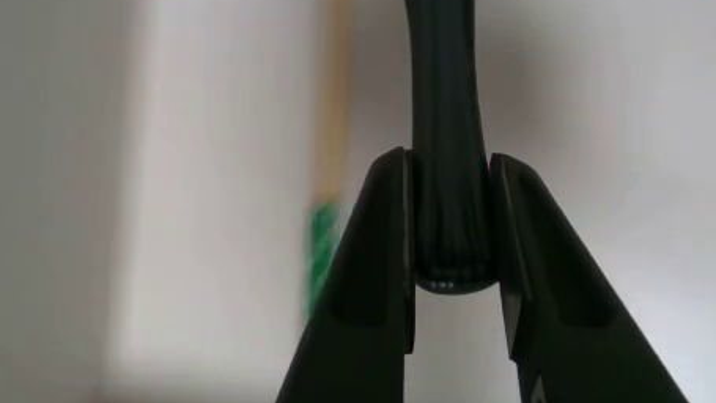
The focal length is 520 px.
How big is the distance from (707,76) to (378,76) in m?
0.145

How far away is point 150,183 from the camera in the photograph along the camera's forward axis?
26.2cm

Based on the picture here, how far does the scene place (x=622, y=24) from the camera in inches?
8.45

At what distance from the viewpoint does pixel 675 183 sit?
207 mm

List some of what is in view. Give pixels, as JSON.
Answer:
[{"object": "slim black utensil", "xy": [439, 29]}]

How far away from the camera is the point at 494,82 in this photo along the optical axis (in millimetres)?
229

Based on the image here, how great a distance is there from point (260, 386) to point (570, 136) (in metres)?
0.184

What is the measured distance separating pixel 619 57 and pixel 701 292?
107 mm

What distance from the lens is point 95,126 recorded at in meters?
0.245

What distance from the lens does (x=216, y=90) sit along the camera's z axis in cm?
26.1

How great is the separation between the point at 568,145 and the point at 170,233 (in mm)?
193

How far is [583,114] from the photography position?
21.8 cm

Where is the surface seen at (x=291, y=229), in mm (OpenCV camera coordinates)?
(-31, 13, 251)

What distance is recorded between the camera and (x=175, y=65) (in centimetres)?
26.3

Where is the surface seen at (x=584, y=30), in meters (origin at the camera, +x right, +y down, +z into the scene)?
(0.102, -0.077, 0.219)
